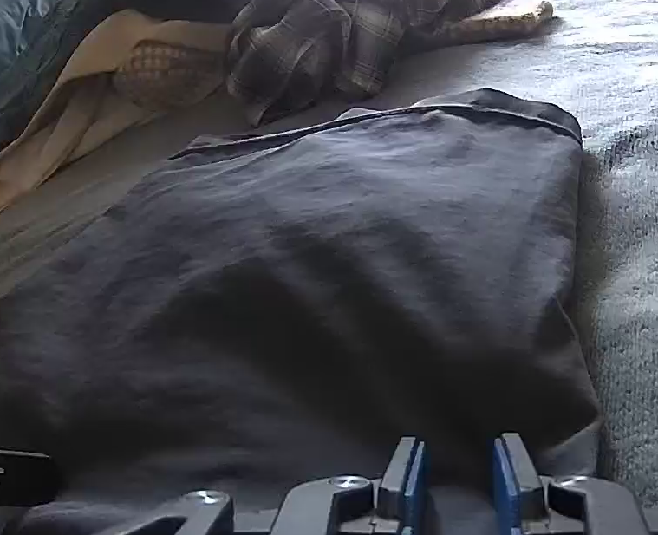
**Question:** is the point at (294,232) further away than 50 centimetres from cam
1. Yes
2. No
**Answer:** 2

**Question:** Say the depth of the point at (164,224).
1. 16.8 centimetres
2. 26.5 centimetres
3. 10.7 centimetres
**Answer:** 2

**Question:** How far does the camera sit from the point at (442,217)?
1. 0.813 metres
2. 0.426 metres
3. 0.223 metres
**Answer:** 3

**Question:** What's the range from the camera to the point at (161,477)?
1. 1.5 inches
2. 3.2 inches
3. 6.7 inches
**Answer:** 3

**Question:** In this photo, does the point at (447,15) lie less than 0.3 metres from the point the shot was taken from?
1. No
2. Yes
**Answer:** 1

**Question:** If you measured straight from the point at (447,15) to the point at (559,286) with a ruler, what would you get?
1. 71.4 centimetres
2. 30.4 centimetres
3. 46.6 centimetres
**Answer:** 3

